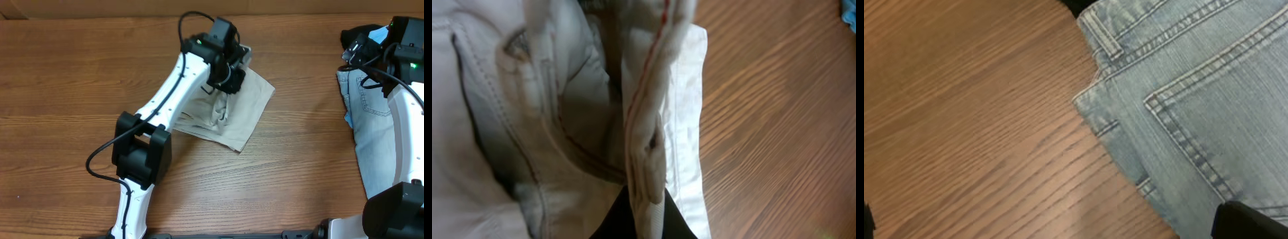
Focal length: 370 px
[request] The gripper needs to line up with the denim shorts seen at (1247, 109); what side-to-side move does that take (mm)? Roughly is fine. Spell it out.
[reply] Right by one hundred forty-three millimetres.
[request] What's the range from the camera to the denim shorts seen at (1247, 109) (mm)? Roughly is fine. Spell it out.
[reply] Two hundred fifty-four millimetres.
